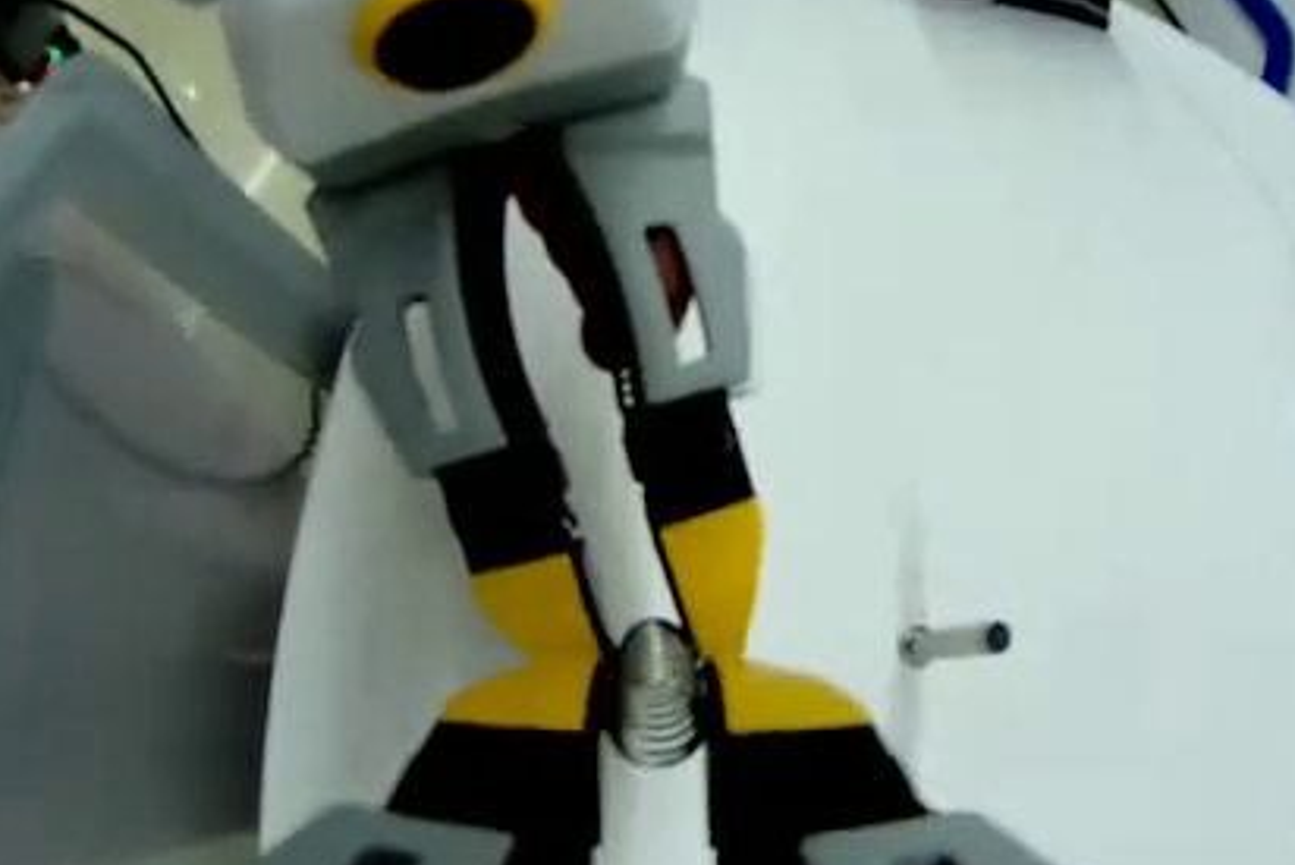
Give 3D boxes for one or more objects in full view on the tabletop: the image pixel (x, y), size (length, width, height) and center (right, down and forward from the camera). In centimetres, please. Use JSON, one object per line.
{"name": "small metal cylinder", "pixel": [919, 646], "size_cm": [1.6, 1.0, 5.8], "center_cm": [10.3, 7.7, 20.8]}

